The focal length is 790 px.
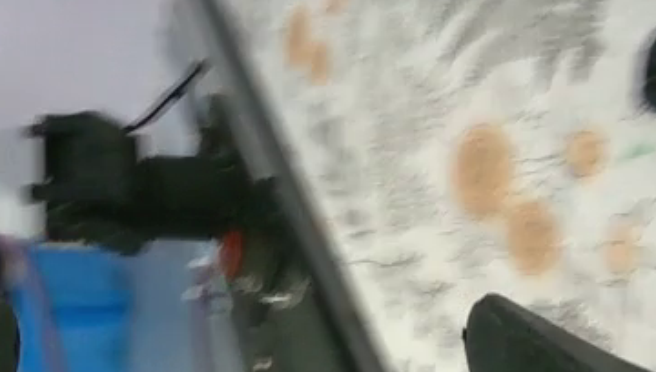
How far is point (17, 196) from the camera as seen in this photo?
0.479 meters

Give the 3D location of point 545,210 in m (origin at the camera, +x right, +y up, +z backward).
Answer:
(0.079, -0.009, -0.298)

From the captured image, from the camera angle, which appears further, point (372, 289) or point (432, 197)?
point (372, 289)

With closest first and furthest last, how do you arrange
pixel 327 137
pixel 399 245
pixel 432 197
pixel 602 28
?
1. pixel 602 28
2. pixel 432 197
3. pixel 399 245
4. pixel 327 137

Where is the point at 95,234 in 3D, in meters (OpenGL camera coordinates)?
(-0.157, -0.032, -0.516)

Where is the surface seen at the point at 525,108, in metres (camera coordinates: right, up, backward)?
(0.074, 0.029, -0.310)

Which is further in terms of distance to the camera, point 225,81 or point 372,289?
point 225,81

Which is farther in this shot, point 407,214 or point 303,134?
point 303,134

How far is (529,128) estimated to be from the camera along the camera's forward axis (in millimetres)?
308

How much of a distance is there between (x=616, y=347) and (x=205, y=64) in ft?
1.521

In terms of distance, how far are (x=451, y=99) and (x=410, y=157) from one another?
3.9 cm

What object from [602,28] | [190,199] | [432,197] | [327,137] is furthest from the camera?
[190,199]

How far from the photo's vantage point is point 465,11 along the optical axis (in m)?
0.346

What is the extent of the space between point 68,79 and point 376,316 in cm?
55.5

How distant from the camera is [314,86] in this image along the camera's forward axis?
0.480m

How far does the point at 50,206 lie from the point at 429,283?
0.847 ft

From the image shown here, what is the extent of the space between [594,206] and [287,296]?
10.05 inches

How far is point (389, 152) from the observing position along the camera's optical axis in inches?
15.73

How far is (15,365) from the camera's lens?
0.459ft

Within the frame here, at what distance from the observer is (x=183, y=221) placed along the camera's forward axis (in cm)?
54.4

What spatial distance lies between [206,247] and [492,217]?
14.41 inches

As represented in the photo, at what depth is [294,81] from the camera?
0.506 m

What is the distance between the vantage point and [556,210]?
0.293m
